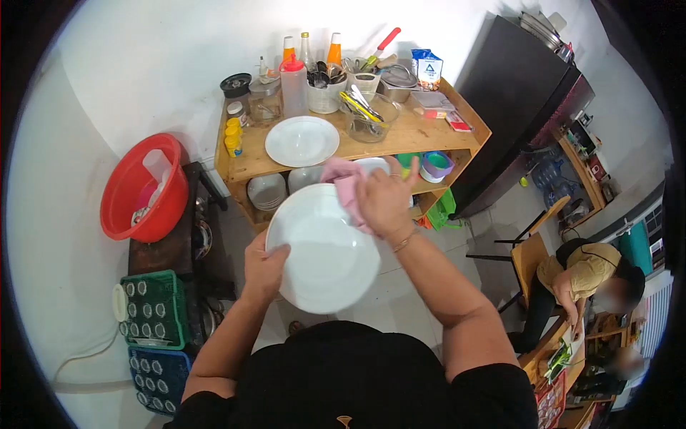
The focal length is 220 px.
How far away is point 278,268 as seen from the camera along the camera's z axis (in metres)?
0.308

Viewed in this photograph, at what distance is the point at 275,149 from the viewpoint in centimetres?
62.2

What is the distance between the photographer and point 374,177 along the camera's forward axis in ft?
1.223

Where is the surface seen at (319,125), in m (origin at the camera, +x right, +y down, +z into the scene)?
(-0.078, -0.291, 0.633)

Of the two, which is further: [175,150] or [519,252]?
[519,252]

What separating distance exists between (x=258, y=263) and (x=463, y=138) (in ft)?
2.849

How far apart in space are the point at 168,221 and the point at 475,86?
165.2cm

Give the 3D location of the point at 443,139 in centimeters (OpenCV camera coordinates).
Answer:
(38.7, -31.1, 75.4)

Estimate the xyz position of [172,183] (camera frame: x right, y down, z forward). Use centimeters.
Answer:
(-67.5, -14.1, 66.0)

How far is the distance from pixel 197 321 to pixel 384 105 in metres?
1.108

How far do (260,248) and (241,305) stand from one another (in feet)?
0.295

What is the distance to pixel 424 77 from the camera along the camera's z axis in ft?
2.559

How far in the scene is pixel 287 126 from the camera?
0.625 meters

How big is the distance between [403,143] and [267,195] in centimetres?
57.5

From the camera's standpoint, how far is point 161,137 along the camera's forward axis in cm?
72.8

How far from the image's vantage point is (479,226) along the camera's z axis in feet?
5.087

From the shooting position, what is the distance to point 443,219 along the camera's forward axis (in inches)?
59.98

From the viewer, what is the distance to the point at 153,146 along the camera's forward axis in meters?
0.740

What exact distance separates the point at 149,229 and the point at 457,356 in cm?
101.0
